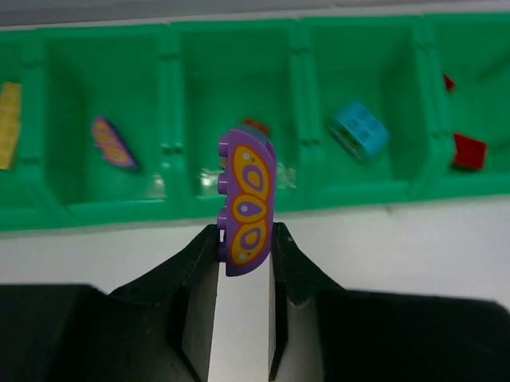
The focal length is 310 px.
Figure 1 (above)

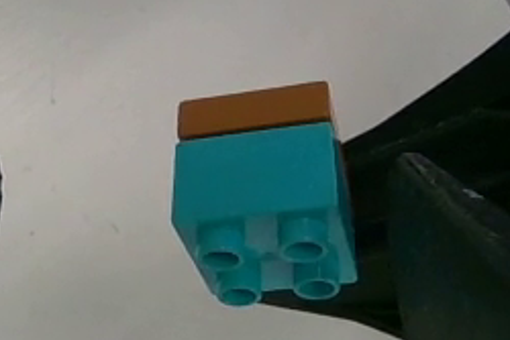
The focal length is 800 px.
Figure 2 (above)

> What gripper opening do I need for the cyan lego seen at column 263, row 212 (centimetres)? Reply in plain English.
Around 3 cm across.
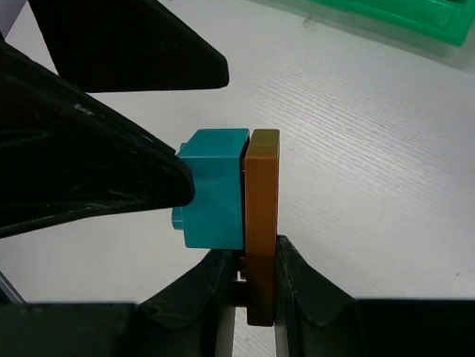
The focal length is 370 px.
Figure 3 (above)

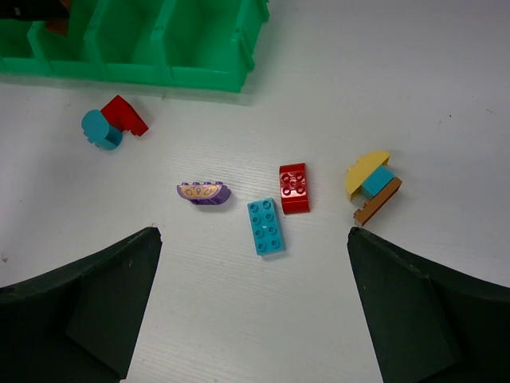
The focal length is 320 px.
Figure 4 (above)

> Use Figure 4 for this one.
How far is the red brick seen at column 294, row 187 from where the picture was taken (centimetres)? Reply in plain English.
I'd estimate 37 cm.
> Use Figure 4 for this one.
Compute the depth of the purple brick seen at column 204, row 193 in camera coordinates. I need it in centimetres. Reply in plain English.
39 cm.
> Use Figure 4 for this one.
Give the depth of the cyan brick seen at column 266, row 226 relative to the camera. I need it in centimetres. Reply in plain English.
37 cm or so.
